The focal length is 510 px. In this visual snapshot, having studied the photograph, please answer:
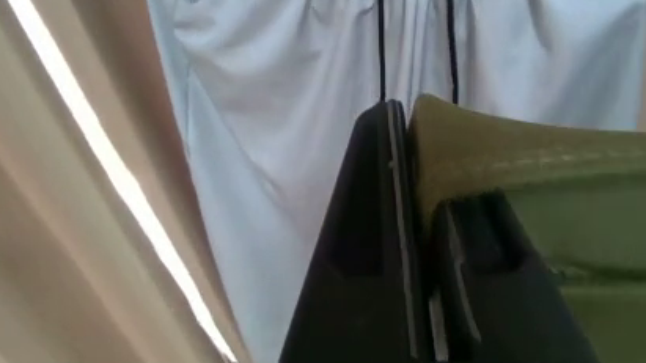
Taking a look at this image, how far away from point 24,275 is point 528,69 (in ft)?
2.149

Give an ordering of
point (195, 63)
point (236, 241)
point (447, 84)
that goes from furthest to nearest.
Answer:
1. point (236, 241)
2. point (195, 63)
3. point (447, 84)

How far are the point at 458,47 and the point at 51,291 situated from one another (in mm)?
637

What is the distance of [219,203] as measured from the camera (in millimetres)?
630

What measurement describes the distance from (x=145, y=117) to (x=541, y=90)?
0.418 metres

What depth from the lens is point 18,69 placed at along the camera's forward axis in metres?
0.501

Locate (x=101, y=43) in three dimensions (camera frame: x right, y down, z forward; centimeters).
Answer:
(-21.6, -13.6, 50.9)

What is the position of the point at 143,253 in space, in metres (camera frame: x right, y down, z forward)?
(-0.229, 0.091, 0.686)

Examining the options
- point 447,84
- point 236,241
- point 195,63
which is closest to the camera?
point 447,84

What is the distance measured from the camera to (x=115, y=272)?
713mm

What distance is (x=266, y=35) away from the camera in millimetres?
422

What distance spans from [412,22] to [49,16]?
340 millimetres

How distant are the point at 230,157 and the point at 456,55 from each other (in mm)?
301

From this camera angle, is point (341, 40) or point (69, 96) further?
point (69, 96)

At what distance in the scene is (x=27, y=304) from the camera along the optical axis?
2.318ft

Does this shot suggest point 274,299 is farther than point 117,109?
Yes

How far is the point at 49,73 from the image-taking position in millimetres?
511

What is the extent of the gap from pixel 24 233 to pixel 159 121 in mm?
237

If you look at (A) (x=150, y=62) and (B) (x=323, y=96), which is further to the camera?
(A) (x=150, y=62)

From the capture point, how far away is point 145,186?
623 millimetres

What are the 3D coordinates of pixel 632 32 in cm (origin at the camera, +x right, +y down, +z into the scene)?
(18.3, -8.8, 28.3)

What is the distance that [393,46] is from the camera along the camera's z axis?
37.0 centimetres

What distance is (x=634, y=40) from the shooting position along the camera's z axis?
0.937 feet
